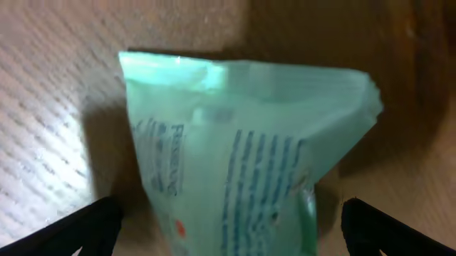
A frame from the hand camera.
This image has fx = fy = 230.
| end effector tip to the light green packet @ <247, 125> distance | 50 millimeters. |
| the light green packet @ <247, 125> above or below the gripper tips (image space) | Above. |
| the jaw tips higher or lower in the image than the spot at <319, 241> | Higher. |
